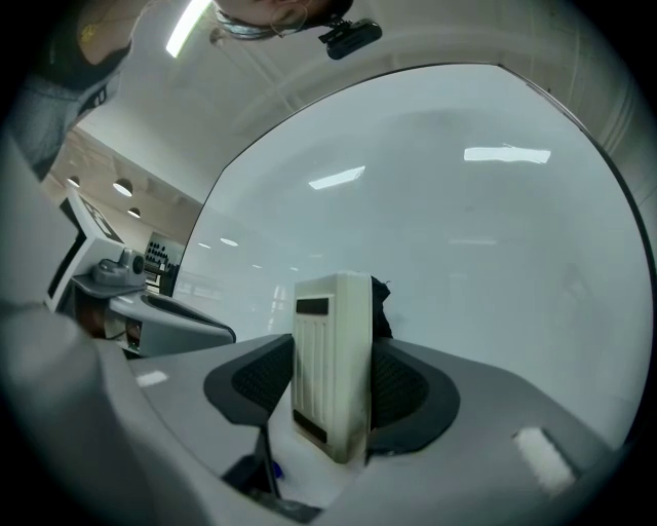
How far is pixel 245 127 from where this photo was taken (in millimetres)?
2038

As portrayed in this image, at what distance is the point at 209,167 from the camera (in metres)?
2.072

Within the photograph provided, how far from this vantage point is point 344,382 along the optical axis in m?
0.070

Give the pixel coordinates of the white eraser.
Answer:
(332, 360)

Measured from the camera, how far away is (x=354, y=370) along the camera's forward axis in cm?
7.3

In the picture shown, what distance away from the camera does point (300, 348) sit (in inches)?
3.64
